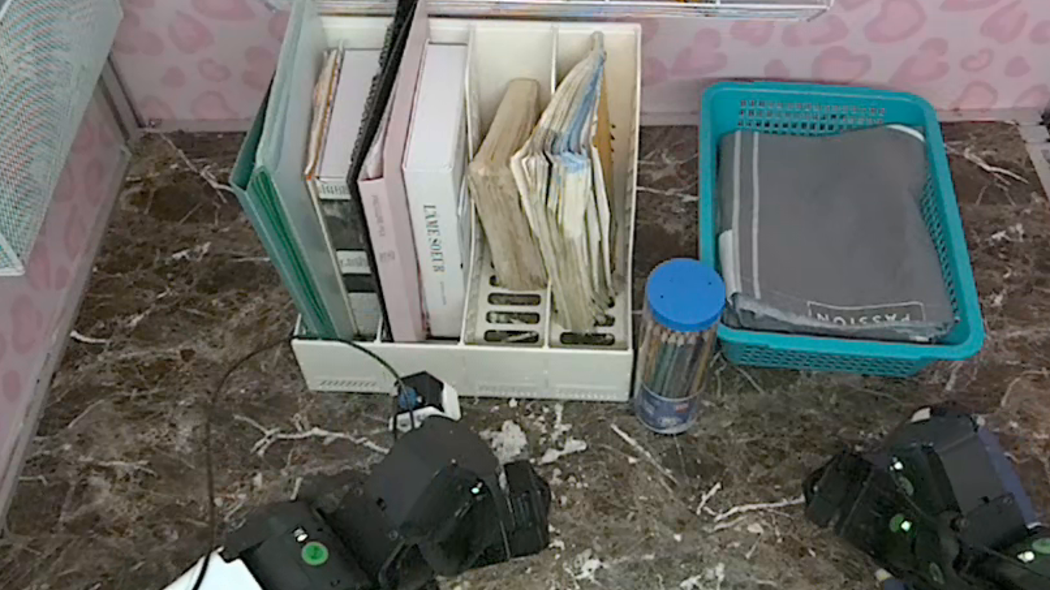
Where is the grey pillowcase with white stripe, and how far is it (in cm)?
(822, 229), 101.2 cm
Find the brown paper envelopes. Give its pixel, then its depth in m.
(543, 207), 0.880 m
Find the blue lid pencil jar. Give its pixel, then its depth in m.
(683, 305), 0.812 m
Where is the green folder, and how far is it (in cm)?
(271, 186), 77.3 cm
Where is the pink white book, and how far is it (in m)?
(409, 185), 0.844 m
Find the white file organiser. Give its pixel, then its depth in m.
(483, 173), 0.926 m
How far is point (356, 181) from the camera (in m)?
0.767
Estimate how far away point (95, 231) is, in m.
1.185
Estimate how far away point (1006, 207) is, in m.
1.143
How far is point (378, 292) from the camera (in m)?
0.881
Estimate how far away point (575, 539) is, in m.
0.893
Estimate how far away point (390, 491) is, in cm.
60.1
